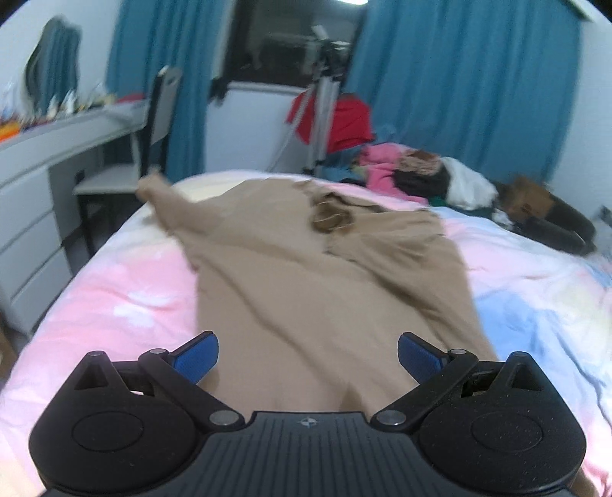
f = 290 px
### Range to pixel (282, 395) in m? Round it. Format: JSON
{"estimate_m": 0.2}

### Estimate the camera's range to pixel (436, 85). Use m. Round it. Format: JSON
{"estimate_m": 1.2}

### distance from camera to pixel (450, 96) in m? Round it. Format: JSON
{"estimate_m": 1.2}

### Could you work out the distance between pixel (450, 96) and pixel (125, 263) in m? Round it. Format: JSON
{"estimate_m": 1.7}

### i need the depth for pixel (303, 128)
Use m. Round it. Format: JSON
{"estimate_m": 1.2}

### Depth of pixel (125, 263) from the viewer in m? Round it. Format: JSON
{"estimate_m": 0.3}

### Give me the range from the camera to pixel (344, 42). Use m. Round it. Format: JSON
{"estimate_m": 1.3}

